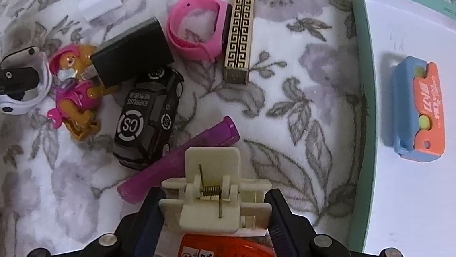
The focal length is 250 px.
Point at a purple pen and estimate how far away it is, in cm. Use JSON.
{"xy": [224, 133], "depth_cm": 14.1}
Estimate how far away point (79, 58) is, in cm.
16.4
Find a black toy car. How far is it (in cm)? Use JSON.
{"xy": [144, 128], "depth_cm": 13.9}
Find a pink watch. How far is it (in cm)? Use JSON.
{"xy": [191, 50], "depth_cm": 16.4}
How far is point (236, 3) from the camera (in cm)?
16.6
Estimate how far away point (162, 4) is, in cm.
20.5
